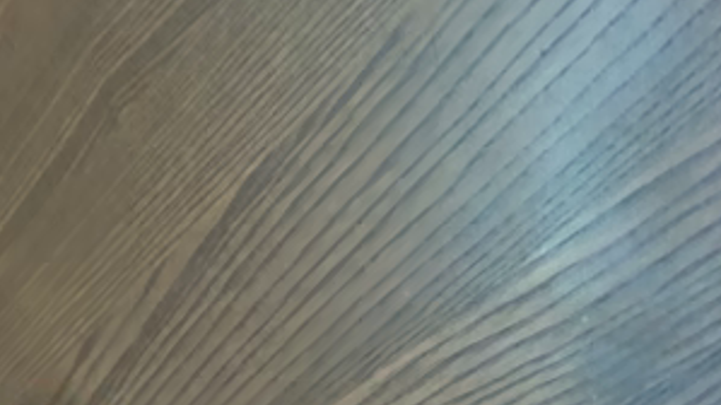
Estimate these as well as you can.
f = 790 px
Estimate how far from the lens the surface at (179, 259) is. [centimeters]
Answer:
42.9 cm
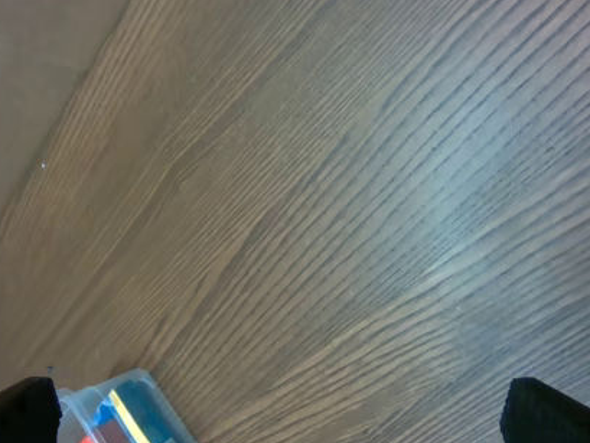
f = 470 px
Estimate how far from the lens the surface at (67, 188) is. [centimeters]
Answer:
51.4 cm
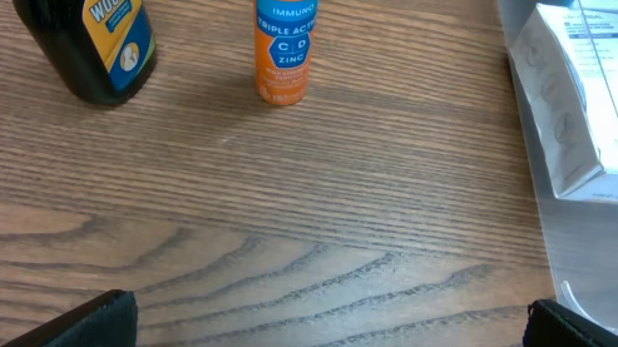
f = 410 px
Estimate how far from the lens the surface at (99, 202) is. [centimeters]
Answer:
18.6 cm
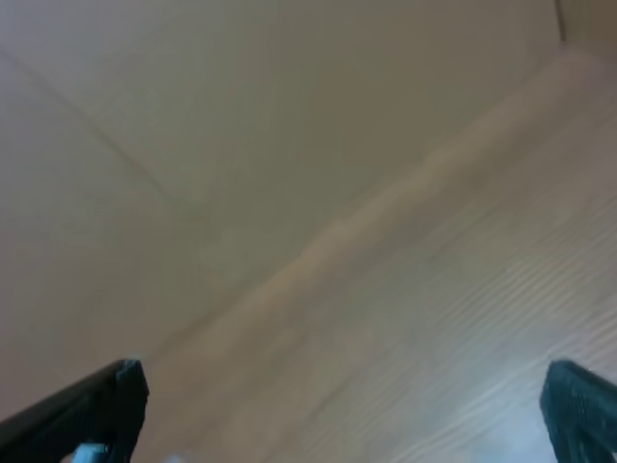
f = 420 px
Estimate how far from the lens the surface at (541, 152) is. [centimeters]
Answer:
57.2 cm
